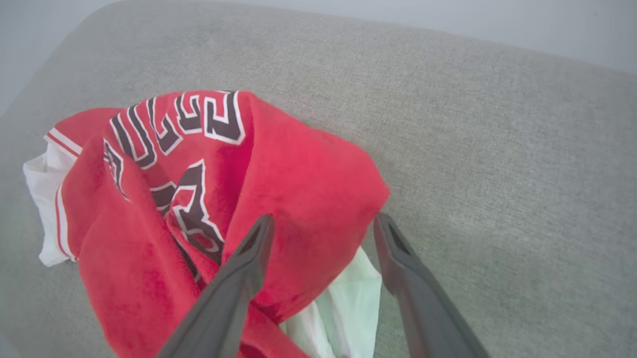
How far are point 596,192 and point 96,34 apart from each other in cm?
67.4

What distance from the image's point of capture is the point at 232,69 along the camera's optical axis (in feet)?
0.904

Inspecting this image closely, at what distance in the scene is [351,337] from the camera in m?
0.151

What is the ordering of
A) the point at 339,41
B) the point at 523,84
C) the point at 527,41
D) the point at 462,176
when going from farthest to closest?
the point at 527,41 > the point at 339,41 > the point at 523,84 > the point at 462,176

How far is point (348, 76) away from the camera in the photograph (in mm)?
239

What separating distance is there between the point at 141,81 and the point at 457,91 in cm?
35.8

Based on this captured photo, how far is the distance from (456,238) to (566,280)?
0.067 m

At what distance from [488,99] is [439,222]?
120 mm

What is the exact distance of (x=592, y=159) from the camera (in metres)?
0.172

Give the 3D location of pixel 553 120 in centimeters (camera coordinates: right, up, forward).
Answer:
(18.6, 4.6, 19.0)

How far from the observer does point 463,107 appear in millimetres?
205

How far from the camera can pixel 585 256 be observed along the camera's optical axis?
0.486ft

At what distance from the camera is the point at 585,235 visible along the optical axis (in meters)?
0.152

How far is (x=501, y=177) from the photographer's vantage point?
0.176 m

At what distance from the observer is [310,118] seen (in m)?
0.224

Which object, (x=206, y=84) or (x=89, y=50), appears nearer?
(x=206, y=84)

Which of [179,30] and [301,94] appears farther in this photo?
[179,30]

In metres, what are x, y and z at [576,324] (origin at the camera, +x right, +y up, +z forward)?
(0.152, -0.087, 0.136)

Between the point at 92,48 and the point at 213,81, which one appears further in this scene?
the point at 92,48

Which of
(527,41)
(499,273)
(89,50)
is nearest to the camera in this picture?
(499,273)

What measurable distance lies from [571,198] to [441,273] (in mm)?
105

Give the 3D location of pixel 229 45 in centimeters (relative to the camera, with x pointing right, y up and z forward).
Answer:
(-10.9, 16.1, 29.8)

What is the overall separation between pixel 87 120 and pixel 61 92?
19.6 cm
